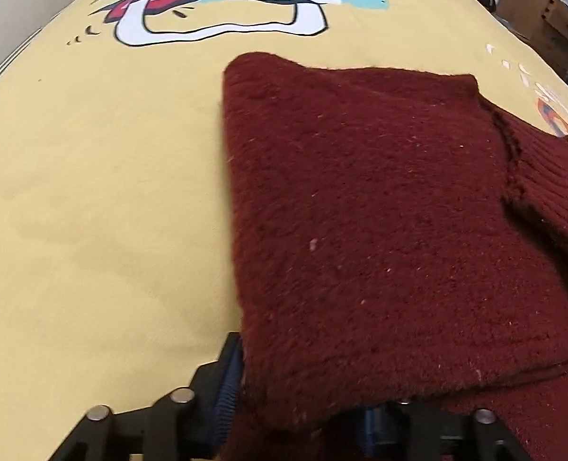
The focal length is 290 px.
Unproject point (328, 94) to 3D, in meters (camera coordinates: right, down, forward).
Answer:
(0.023, -0.073, 0.141)

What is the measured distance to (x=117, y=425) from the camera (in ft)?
0.191

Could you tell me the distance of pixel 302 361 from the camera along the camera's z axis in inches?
3.22

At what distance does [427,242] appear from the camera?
0.109m

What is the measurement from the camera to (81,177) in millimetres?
145

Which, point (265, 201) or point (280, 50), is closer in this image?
point (265, 201)

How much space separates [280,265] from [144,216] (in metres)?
0.079

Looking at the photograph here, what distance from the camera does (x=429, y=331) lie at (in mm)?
87

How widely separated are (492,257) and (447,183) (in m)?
0.042

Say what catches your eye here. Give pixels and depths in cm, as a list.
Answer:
- yellow bedspread (75,230): 12.9 cm
- dark red knit sweater (383,230): 10.8 cm

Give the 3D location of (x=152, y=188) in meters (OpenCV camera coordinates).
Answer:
(-0.069, -0.023, 0.142)

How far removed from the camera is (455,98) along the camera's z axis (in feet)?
0.557

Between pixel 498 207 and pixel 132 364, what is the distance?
19.5 centimetres

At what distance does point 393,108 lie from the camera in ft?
0.479

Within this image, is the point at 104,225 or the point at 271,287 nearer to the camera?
the point at 271,287

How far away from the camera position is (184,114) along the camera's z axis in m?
0.169

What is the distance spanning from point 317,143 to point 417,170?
0.160ft

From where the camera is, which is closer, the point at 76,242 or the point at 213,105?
the point at 76,242
